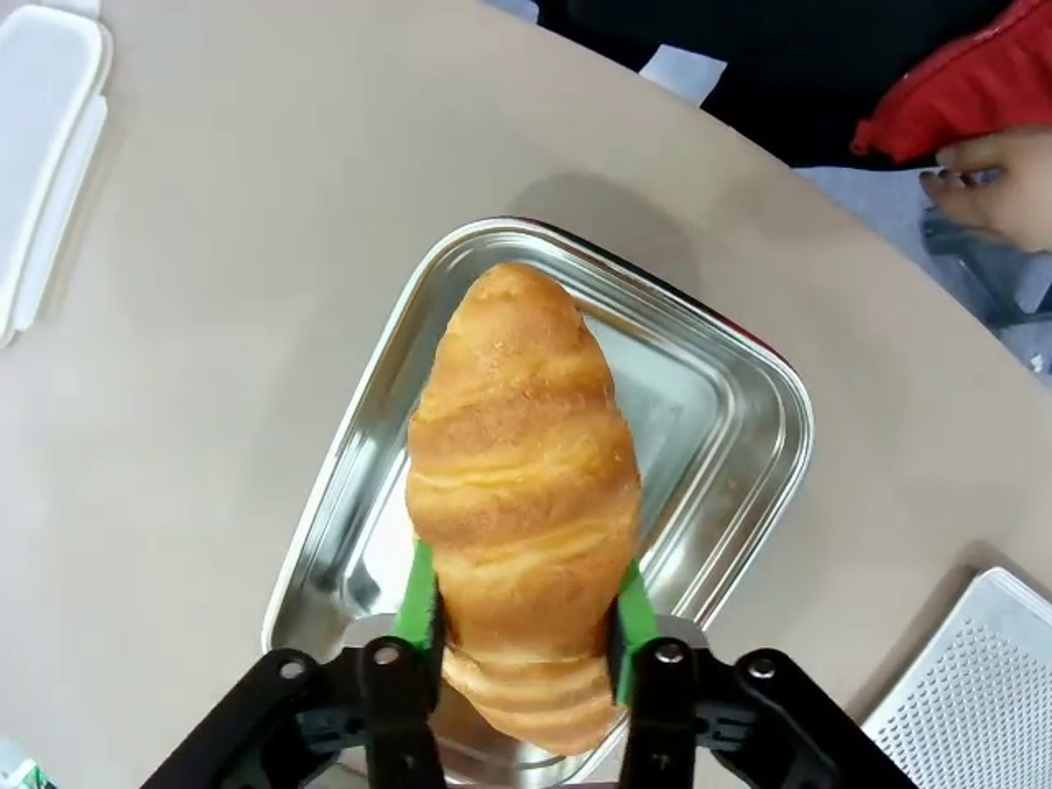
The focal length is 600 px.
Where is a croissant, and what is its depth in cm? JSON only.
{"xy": [523, 492], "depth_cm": 11.7}
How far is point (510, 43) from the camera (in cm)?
19.6
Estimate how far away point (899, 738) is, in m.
0.24
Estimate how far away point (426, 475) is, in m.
0.13
